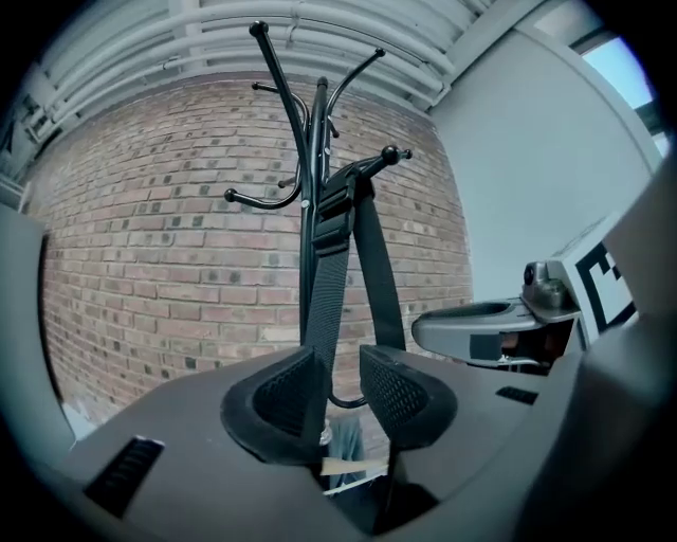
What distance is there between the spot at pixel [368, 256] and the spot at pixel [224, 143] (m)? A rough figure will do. roughly 0.74 metres
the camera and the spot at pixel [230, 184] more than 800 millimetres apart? Nope
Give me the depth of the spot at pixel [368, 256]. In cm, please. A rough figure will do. 16 centimetres, roughly.
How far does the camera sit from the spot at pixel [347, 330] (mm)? Its depth is about 521 millimetres.
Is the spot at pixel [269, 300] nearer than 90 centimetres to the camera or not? Yep
